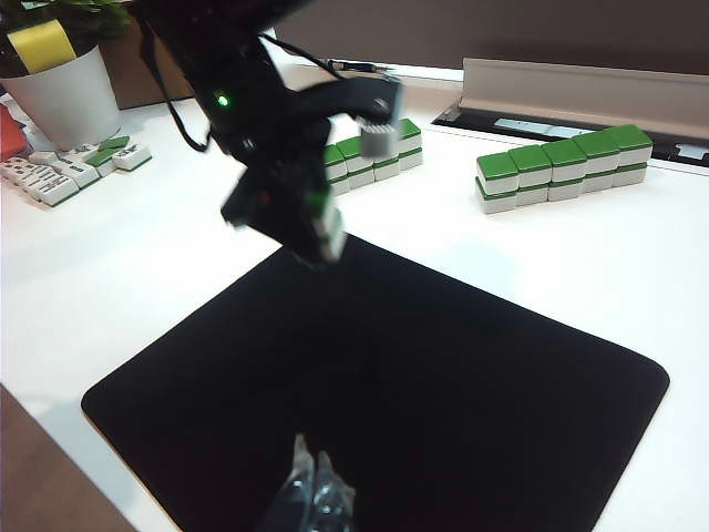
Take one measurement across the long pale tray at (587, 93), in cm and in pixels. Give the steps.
True span ≈ 6.6 cm
Edge pixels: (584, 122), (588, 67)
Span in pixels = √((588 - 584)² + (122 - 67)²) = 55 px
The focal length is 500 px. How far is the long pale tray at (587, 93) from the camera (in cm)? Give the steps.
Depth = focal length × true span / span in pixels = 500 × 6.6 / 55 = 60.0 cm
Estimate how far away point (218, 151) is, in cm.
75.2
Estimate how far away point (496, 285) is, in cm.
44.5
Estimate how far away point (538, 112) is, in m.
0.68
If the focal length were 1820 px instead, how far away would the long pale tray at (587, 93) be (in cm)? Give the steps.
Depth = focal length × true span / span in pixels = 1820 × 6.6 / 55 = 218.4 cm
